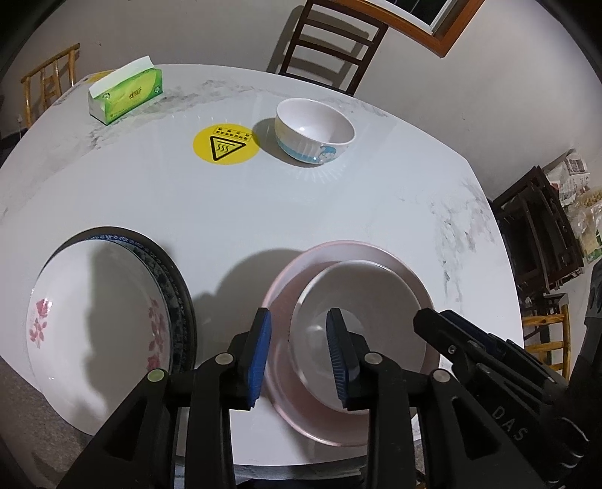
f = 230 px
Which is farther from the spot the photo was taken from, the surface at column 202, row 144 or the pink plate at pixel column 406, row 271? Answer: The surface at column 202, row 144 is the more distant one.
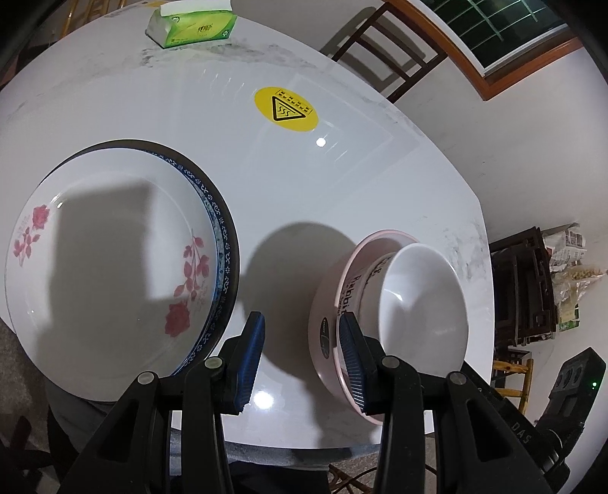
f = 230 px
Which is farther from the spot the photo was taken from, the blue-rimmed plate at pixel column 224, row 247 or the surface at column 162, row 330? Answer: The blue-rimmed plate at pixel column 224, row 247 is the more distant one.
